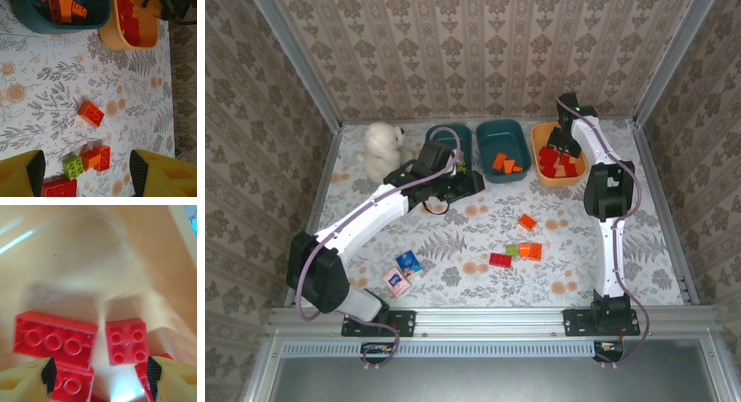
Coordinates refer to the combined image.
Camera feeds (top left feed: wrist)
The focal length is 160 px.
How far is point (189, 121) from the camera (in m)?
0.623
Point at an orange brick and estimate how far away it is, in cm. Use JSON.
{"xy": [91, 113], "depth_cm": 31.3}
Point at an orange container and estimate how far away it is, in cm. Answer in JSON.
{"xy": [148, 37], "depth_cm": 40.2}
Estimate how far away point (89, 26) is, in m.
0.249
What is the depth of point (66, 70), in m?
0.303
